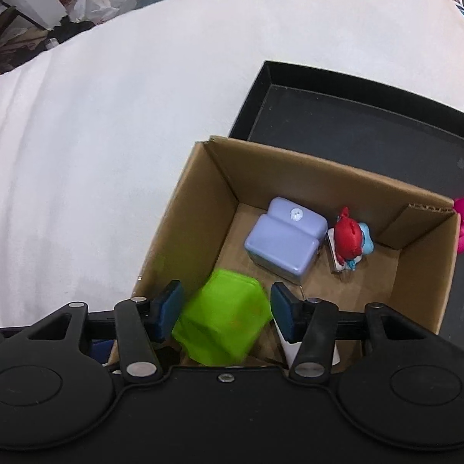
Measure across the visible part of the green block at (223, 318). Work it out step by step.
Real span ≈ 5.0 cm
Endpoints: (191, 298), (256, 340)
Span in pixels = √((256 - 191)² + (340 - 298)²) = 77 px
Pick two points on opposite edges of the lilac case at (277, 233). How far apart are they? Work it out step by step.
Real span ≈ 4.5 cm
Endpoints: (256, 222), (316, 254)
Span in pixels = √((316 - 256)² + (254 - 222)²) = 68 px
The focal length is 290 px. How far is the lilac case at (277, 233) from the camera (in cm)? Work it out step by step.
Distance = focal length × real span / span in pixels = 290 × 4.5 / 68 = 19.2 cm
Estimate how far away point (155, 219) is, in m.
0.266
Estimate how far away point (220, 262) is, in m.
0.226
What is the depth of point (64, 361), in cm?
5.4
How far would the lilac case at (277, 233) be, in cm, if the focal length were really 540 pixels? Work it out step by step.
Distance = focal length × real span / span in pixels = 540 × 4.5 / 68 = 35.7 cm
